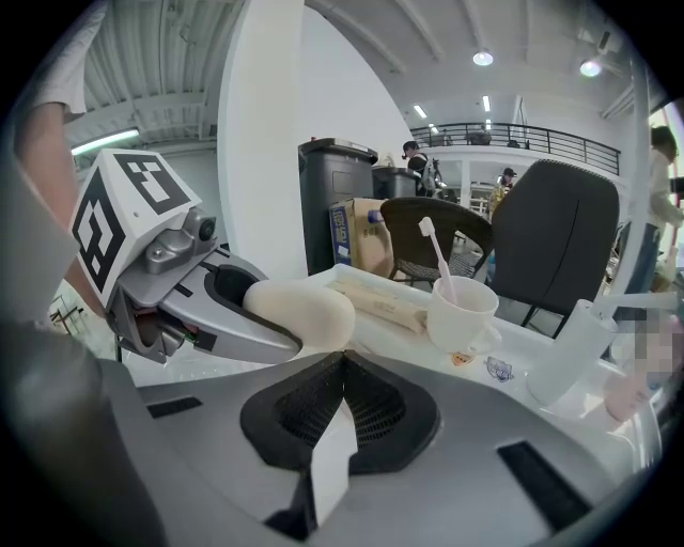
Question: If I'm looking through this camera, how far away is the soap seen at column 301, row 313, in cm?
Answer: approx. 11.2 centimeters

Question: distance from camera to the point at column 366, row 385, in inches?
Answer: approx. 3.0 inches

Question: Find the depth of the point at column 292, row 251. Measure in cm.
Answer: approx. 58.1 centimeters

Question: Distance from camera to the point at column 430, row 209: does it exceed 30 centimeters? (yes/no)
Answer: yes

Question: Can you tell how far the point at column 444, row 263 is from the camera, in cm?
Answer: approx. 19.2 centimeters

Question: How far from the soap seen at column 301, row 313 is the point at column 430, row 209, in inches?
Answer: approx. 21.1 inches

